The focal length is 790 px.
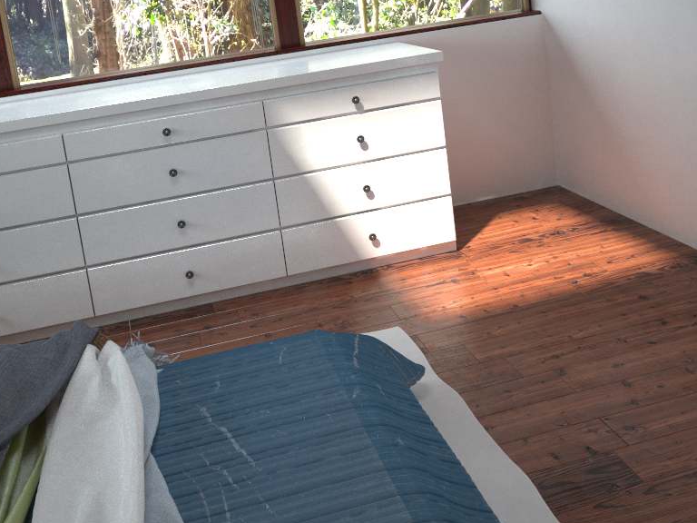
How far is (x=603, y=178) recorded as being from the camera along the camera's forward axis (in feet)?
12.5

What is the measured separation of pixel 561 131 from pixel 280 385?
2540 millimetres

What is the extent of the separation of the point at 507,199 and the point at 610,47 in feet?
3.20

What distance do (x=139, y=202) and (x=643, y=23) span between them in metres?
2.16

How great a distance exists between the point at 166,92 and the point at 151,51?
64 cm

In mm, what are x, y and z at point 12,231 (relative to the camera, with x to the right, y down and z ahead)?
(-1276, -105, 2996)

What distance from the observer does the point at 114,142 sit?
2.98m

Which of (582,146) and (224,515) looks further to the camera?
(582,146)

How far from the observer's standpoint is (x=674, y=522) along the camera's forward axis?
1.95m

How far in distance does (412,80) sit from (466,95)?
31.3 inches

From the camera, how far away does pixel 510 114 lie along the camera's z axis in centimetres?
403

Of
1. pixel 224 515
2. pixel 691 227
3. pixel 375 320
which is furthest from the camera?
pixel 691 227

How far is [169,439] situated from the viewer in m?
1.90

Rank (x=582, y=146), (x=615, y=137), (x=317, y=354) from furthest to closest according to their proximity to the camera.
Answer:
(x=582, y=146)
(x=615, y=137)
(x=317, y=354)

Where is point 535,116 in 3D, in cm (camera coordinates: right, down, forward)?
(96, -74, 407)

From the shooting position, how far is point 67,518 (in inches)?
63.5

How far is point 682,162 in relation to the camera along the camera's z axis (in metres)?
3.21

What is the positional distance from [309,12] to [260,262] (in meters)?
1.28

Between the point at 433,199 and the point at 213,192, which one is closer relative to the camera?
the point at 213,192

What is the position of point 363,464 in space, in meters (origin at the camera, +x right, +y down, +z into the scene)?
(0.03, 0.40, 1.74)

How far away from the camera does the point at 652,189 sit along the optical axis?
11.3 feet

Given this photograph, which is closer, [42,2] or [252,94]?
[252,94]

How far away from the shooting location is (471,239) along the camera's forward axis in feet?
12.0
